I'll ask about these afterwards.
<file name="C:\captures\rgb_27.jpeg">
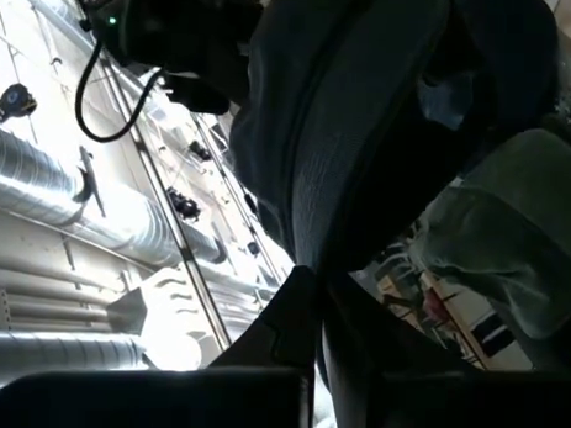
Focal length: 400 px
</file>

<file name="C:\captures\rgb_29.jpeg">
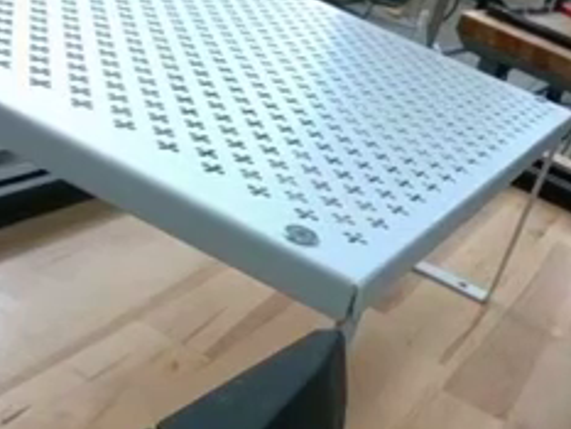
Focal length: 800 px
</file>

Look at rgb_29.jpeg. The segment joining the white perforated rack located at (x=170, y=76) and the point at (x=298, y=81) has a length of 0.06 metres.
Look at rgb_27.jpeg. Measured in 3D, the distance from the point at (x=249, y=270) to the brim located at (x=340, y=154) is 5.04 metres.
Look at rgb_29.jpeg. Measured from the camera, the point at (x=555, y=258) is 0.63 metres away.
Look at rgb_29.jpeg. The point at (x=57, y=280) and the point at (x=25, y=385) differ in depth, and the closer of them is the point at (x=25, y=385).
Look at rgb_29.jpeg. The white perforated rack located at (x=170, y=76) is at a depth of 0.32 metres.
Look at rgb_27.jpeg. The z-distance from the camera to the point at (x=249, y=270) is 5.08 metres.
